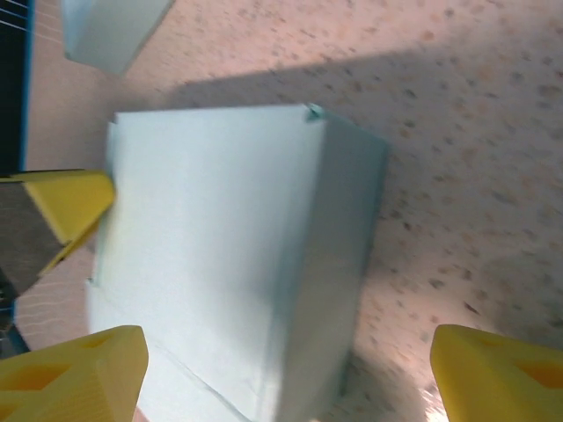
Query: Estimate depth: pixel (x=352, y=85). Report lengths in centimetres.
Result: 14cm
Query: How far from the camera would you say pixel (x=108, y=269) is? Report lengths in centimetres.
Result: 19cm
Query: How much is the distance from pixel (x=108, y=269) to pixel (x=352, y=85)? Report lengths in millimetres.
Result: 157mm
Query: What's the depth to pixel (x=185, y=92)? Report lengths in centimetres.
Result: 22cm
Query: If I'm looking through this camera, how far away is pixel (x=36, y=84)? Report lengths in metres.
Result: 0.49m
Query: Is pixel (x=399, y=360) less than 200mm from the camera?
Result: Yes
